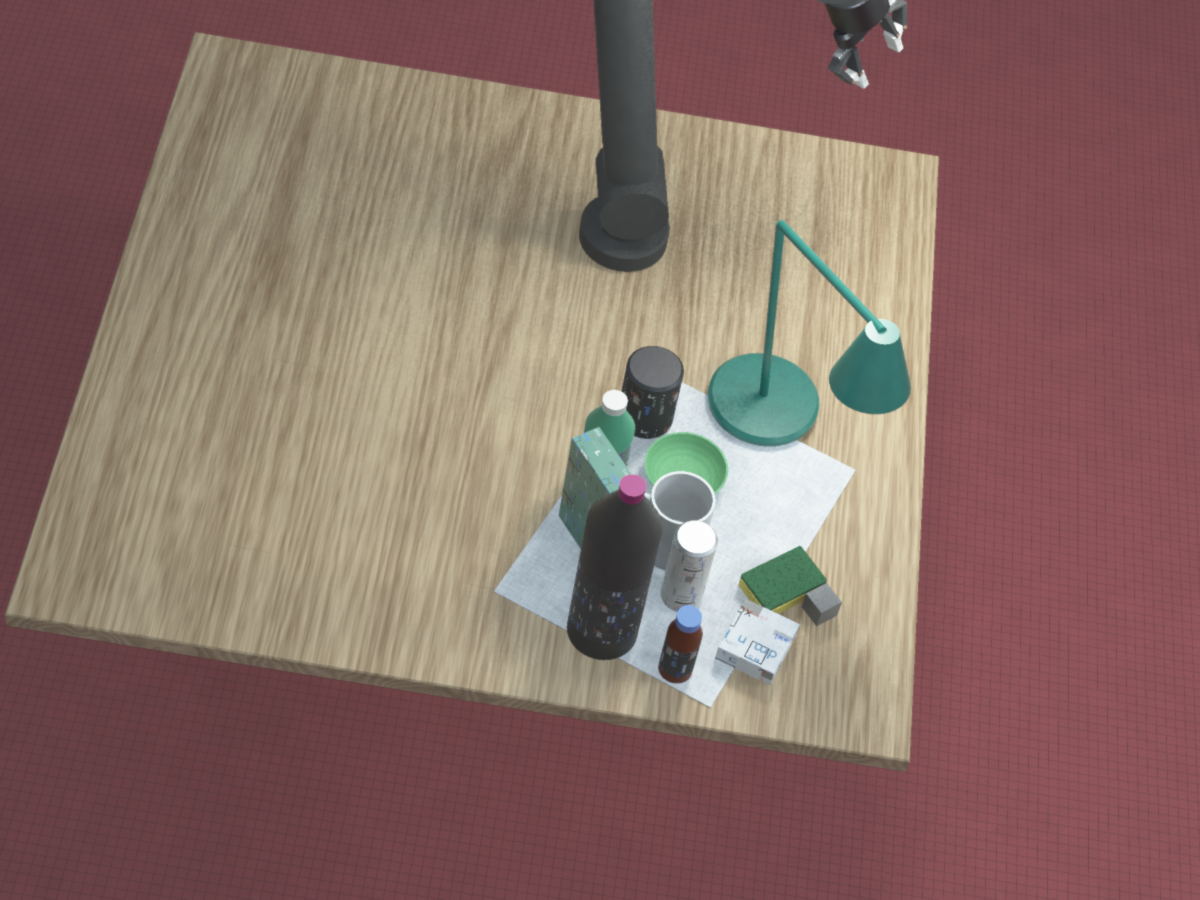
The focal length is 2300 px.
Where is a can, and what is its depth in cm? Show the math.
Pixel: (652, 389)
Opposite edges: (639, 437), (660, 347)
Span in the image = sqrt((660 - 639)^2 + (437 - 347)^2) = 92 px
Actual span ≈ 12.4 cm
Distance = focal length * actual span / span in the image = 2300 * 12.4 / 92 = 310.0 cm
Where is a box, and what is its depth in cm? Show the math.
Pixel: (757, 641)
Opposite edges: (742, 671), (771, 611)
Span in the image = sqrt((771 - 742)^2 + (671 - 611)^2) = 67 px
Actual span ≈ 8.6 cm
Distance = focal length * actual span / span in the image = 2300 * 8.6 / 67 = 295.2 cm
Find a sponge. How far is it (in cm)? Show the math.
Pixel: (782, 580)
Opposite edges: (771, 560), (794, 605)
Span in the image = sqrt((794 - 771)^2 + (605 - 560)^2) = 51 px
Actual span ≈ 6.6 cm
Distance = focal length * actual span / span in the image = 2300 * 6.6 / 51 = 297.6 cm
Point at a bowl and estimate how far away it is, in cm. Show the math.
Pixel: (687, 458)
Opposite edges: (645, 456), (727, 466)
Span in the image = sqrt((727 - 645)^2 + (466 - 456)^2) = 83 px
Actual span ≈ 10.7 cm
Distance = focal length * actual span / span in the image = 2300 * 10.7 / 83 = 296.5 cm
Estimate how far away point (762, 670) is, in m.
2.778
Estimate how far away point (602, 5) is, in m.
2.792
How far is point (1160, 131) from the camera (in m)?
4.311
